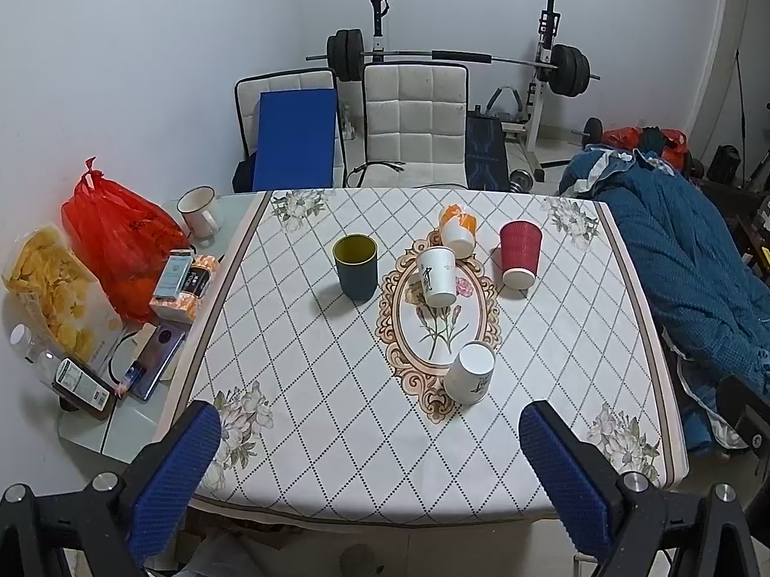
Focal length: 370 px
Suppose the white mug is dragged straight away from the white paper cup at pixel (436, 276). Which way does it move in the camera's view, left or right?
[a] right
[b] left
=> b
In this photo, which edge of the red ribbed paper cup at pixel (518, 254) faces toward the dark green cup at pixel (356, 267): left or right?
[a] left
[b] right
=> a
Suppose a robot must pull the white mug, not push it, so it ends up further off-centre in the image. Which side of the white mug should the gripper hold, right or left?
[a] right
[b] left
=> b
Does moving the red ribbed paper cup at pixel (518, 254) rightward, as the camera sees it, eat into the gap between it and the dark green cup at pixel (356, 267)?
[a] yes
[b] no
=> b
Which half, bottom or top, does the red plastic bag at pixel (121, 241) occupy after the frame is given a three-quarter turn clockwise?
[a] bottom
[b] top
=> a
